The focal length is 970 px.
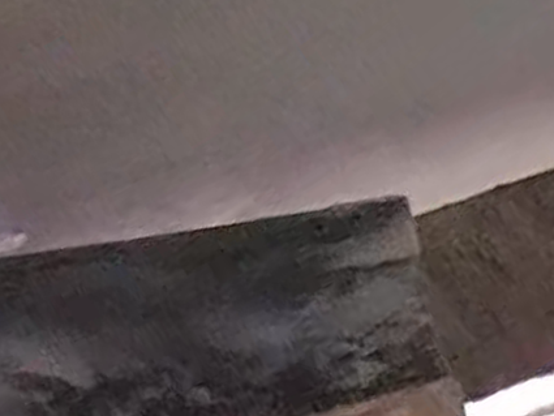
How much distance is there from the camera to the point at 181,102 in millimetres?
675

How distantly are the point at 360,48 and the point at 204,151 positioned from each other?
13.6cm

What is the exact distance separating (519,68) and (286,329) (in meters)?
0.590

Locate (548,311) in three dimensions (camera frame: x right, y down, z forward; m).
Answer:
(0.207, 0.081, 0.788)

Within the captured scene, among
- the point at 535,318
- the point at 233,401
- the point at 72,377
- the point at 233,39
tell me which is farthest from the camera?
the point at 535,318

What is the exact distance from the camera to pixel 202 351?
37.9 cm

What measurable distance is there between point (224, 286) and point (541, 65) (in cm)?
64.5

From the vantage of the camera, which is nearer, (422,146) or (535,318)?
(535,318)

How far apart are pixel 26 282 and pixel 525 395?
1.461 metres

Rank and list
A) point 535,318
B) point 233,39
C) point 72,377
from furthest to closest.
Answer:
point 535,318 > point 233,39 > point 72,377

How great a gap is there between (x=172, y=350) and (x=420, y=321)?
0.134 m

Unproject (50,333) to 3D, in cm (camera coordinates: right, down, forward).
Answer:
(-8.2, 4.5, 34.5)

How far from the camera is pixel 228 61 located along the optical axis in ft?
2.202

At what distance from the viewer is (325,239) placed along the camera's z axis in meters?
0.429

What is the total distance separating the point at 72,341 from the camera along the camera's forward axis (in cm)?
34.9

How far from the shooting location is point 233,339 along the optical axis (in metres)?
0.389

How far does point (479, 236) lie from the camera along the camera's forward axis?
0.784 metres

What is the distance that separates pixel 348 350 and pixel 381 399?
2.5 cm

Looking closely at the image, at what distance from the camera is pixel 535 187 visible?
2.636 ft

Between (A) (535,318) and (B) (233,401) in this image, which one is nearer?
(B) (233,401)

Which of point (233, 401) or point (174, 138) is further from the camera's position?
point (174, 138)

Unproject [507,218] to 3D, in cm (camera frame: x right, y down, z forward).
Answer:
(17.6, 1.0, 79.2)

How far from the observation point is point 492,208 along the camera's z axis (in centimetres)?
79.1
